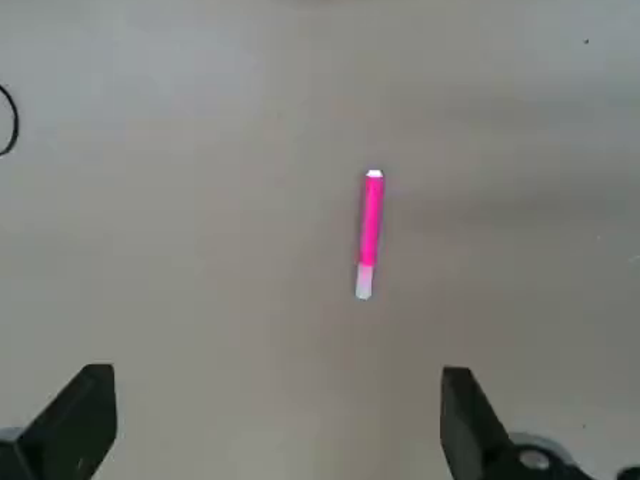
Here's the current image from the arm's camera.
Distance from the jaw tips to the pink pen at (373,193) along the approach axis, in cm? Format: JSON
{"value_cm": 39.5}
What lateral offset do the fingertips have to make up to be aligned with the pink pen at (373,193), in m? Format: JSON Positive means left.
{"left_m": -0.063}
